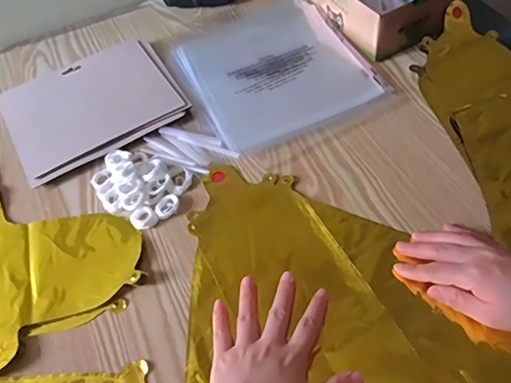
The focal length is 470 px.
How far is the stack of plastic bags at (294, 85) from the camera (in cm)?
62.6
